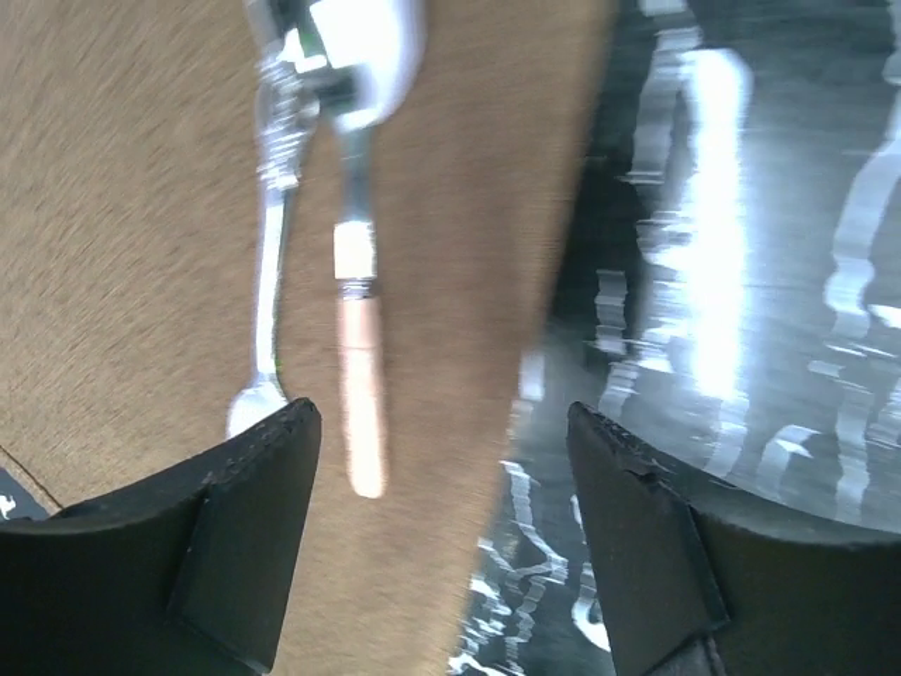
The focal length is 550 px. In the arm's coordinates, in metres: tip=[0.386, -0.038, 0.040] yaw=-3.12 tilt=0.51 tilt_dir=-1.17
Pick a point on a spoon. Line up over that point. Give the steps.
Spoon: pixel (286, 104)
Spot straight below the gripper: (463, 374)
Gap right in the picture ≈ -0.051 m
Gap up in the picture ≈ 0.077 m
Picture right, in the arm's axes = (cos(yaw), sin(yaw)) = (cos(-3.12), sin(-3.12)) = (-1.000, -0.022)
Picture up, in the arm's axes = (-sin(yaw), cos(yaw)) = (0.022, -1.000)
Move = gap right × picture right + gap up × picture up = -0.051 × (-1.000, -0.022) + 0.077 × (0.022, -1.000) = (0.053, -0.076) m
Target = tip + move = (0.386, -0.038) + (0.053, -0.076) = (0.439, -0.114) m
Length of the move = √(0.053² + (-0.076)²) = 0.093 m
Lined up before moving (within 0.02 m)? 0.093 ≥ 0.02, so no
